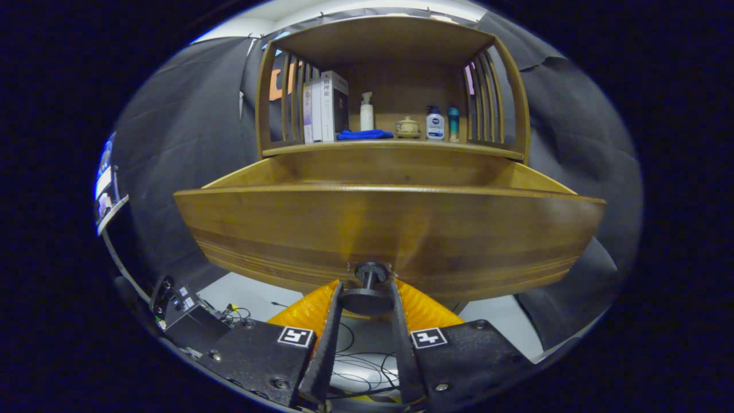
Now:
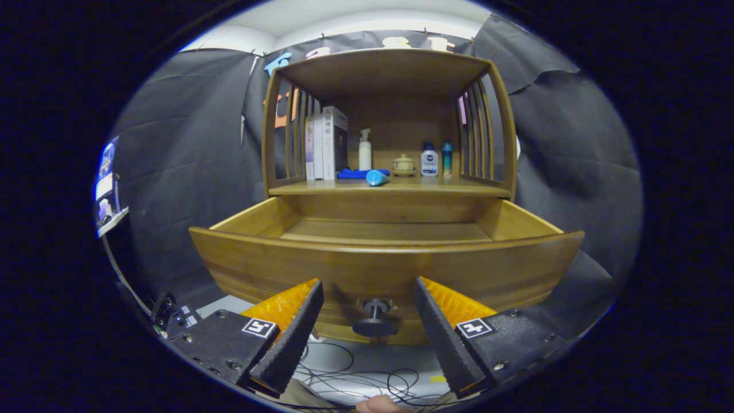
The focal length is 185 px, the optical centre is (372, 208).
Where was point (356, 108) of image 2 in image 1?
[357, 76]
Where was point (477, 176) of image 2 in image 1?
[486, 140]
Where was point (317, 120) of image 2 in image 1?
[316, 84]
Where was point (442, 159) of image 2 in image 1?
[449, 123]
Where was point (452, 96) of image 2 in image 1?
[457, 65]
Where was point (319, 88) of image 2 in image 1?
[318, 55]
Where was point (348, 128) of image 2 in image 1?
[348, 92]
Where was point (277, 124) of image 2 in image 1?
[274, 94]
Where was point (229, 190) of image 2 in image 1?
[229, 164]
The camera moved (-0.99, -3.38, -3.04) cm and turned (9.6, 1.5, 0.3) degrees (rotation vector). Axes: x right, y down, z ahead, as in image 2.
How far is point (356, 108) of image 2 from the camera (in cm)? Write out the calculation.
In image 1: (357, 76)
Lens distortion: too large to triangulate
Depth ≈ 60.6 cm
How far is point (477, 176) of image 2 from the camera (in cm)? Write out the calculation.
In image 1: (486, 140)
Lens distortion: too large to triangulate
Depth ≈ 47.8 cm
